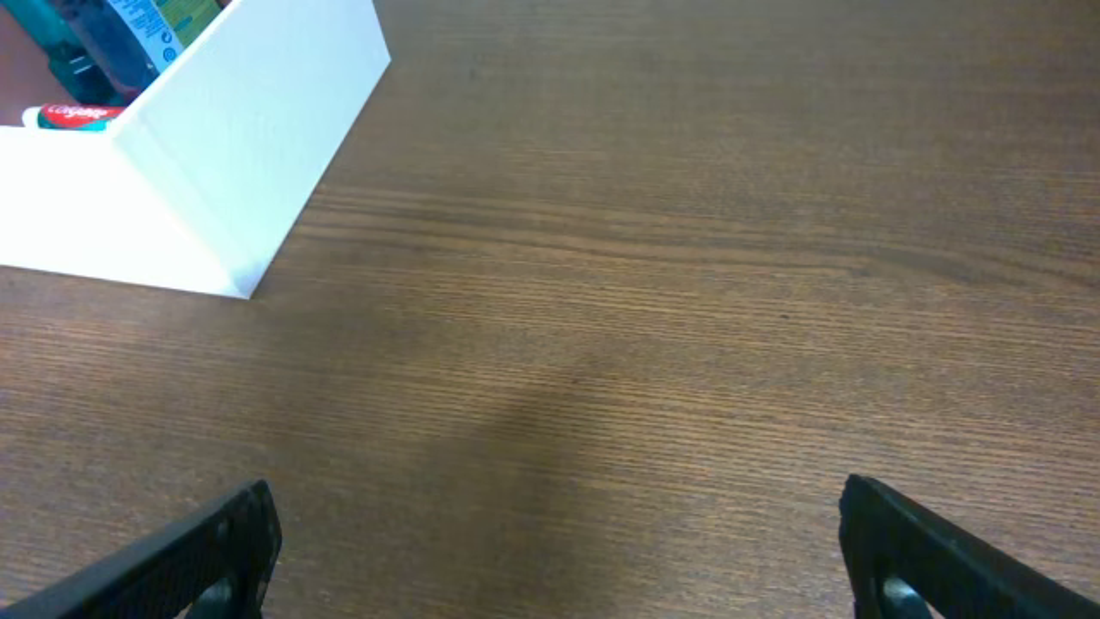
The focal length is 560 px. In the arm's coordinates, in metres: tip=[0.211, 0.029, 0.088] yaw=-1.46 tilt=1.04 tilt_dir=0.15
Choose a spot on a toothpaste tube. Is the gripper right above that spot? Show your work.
Toothpaste tube: pixel (66, 112)
Spot straight below the gripper: (565, 599)
Error right in the picture ≈ -0.268 m
Error up in the picture ≈ 0.230 m
Picture right, in the arm's axes = (cos(yaw), sin(yaw)) = (cos(-1.46), sin(-1.46)) = (0.111, -0.994)
Picture up, in the arm's axes = (-sin(yaw), cos(yaw)) = (0.994, 0.111)
Move = error right · picture right + error up · picture up = -0.268 · (0.111, -0.994) + 0.230 · (0.994, 0.111) = (0.199, 0.292) m
New position = tip + move = (0.211, 0.029) + (0.199, 0.292) = (0.410, 0.321) m
Distance to move = √(0.199² + 0.292²) = 0.353 m
Lined up (within 0.02 m)? 0.353 ≥ 0.02, so no
